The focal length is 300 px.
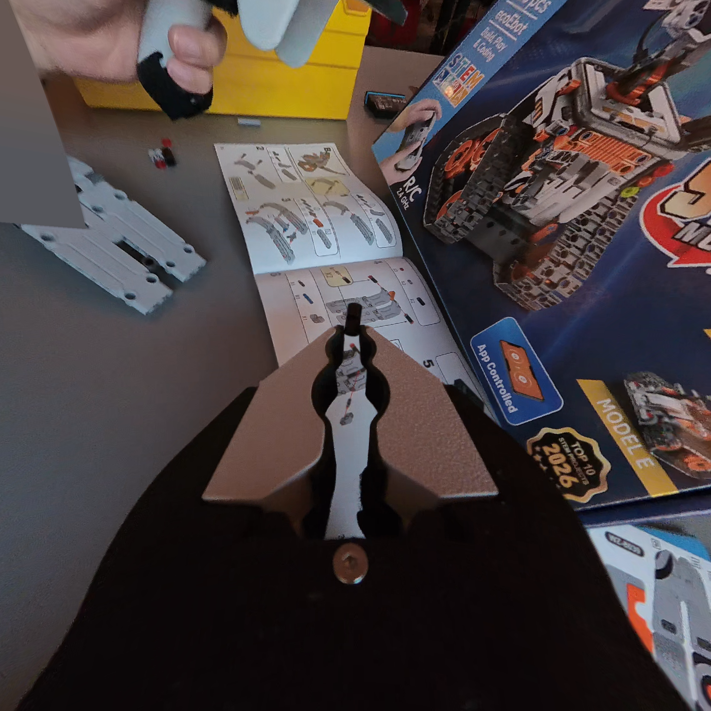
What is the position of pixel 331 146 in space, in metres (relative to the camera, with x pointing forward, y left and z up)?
(0.326, 0.026, 0.228)

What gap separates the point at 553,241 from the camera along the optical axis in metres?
0.15

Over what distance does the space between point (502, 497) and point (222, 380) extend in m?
0.15

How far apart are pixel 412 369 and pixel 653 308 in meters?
0.10

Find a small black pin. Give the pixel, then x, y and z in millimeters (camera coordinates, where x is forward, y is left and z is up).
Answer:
[353,317], at (145, 1, 18)

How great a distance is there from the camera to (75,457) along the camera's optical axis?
14.1 centimetres

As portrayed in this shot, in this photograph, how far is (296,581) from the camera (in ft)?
0.16

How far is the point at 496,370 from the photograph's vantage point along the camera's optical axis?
15.7cm

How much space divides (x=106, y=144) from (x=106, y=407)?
0.838ft

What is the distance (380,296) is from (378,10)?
6.21 inches

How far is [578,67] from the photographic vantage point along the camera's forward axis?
0.16 meters

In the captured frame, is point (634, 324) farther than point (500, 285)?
No

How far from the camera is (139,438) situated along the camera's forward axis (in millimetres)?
150

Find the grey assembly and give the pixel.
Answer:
[111,246]

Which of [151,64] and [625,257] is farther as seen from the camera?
[151,64]

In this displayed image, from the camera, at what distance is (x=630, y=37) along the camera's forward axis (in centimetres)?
14.7

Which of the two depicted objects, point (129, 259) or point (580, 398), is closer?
point (580, 398)

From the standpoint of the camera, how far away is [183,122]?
0.30 meters

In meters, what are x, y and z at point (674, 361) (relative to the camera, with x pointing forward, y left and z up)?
(0.113, -0.121, -0.002)
